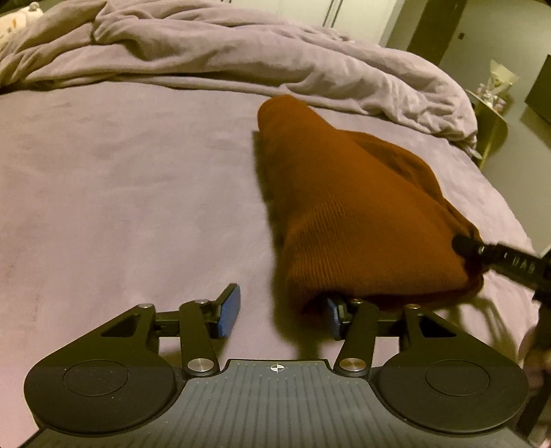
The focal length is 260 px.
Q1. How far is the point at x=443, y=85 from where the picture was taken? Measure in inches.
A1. 21.4 in

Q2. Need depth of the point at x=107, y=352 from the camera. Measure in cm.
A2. 5.7 cm

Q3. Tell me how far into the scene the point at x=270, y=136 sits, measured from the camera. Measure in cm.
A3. 22.9 cm

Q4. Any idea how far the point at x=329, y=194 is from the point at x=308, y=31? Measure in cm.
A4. 90.0 cm

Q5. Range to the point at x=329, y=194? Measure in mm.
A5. 157 mm

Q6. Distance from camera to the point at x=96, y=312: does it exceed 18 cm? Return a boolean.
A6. false

